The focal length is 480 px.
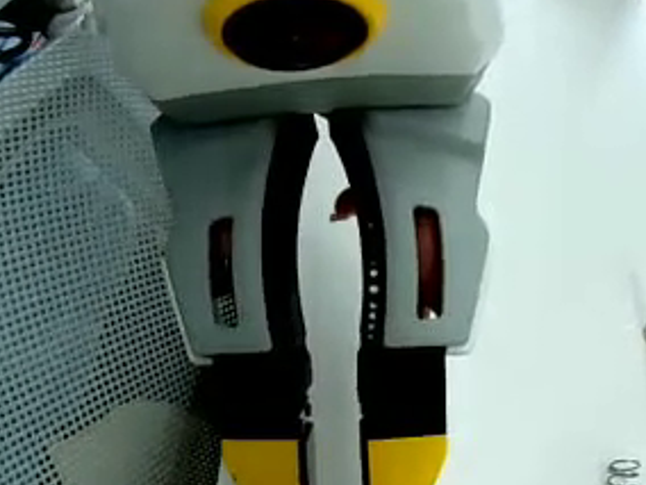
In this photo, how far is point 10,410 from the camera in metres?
0.158

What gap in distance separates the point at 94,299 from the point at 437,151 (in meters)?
0.175

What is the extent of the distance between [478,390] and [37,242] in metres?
0.212

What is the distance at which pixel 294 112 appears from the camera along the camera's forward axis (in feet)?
0.367

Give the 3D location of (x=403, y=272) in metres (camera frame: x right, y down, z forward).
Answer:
(0.019, 0.007, 0.111)

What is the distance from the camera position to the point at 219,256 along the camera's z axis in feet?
0.385

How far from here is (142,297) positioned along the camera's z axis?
9.24 inches

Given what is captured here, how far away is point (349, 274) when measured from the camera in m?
0.255

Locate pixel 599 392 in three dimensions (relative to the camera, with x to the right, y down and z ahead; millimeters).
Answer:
(138, 71, 201)

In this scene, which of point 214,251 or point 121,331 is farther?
point 121,331

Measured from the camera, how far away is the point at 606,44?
1.408 ft

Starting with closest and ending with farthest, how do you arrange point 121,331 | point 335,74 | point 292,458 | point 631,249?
point 335,74 < point 292,458 < point 121,331 < point 631,249

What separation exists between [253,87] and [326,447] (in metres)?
0.161

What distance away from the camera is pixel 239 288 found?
115 mm

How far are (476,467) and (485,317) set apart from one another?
0.078m

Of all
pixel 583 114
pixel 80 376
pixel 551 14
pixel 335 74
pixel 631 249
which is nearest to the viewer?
pixel 335 74

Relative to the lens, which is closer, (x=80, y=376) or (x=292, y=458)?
(x=292, y=458)

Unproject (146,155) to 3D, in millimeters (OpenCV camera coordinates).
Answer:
(-89, -46, 230)

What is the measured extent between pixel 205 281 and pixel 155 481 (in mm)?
146

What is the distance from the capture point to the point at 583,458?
0.182 meters

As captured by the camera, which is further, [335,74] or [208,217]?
[208,217]

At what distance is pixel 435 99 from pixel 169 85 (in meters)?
0.057

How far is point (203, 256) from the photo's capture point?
116 millimetres
